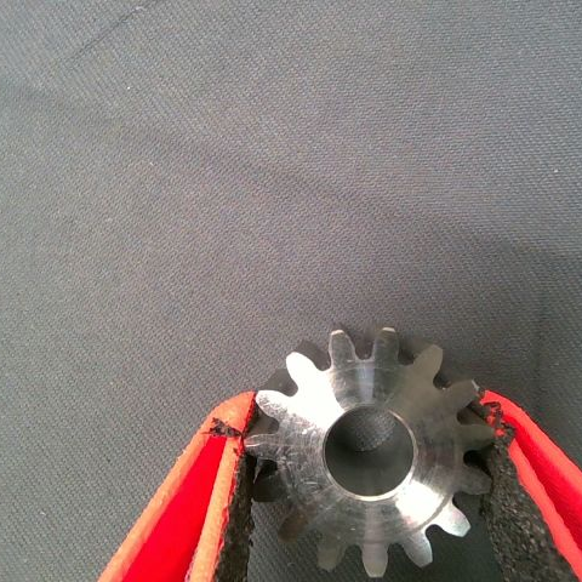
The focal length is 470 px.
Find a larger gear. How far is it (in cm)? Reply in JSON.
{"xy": [371, 496], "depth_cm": 7.5}
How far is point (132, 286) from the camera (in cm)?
10.7
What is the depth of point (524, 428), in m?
0.075
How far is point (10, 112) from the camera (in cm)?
10.8
